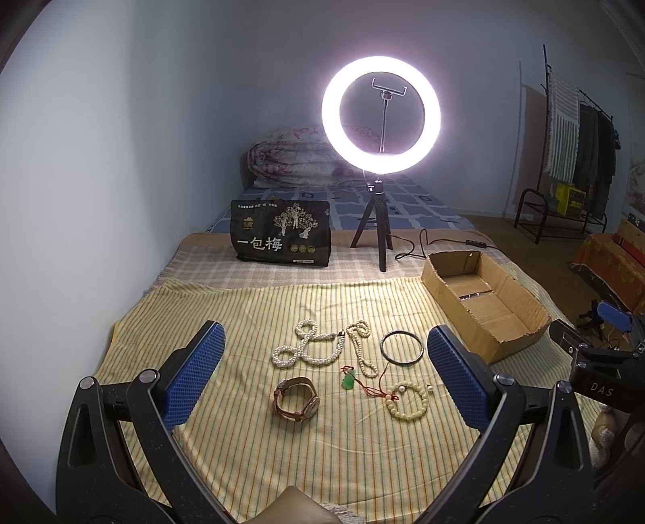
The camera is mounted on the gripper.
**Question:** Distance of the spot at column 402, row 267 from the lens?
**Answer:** 57.3 centimeters

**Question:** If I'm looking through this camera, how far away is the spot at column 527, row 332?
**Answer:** 33.8 centimeters

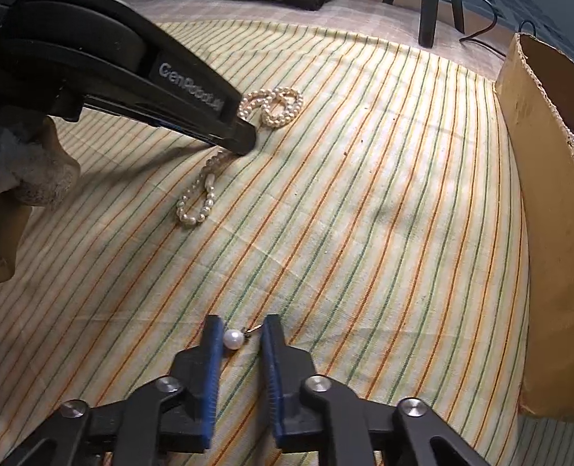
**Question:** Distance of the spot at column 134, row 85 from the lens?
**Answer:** 6.1 centimeters

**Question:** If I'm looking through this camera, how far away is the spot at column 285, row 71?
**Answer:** 21.0 centimeters

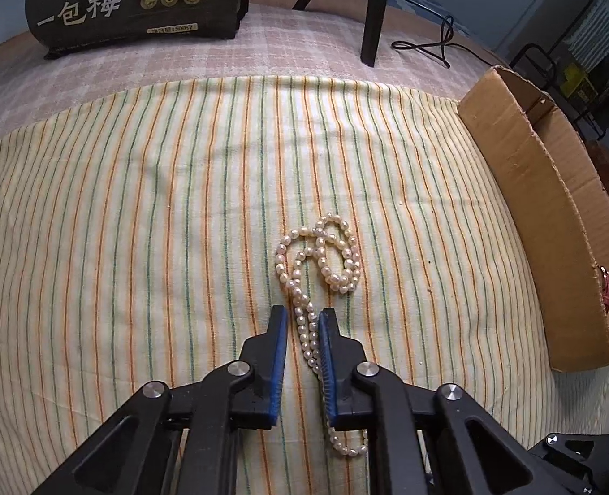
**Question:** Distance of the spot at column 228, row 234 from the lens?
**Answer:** 12.4 centimeters

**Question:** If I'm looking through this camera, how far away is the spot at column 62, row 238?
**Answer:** 10.2 centimeters

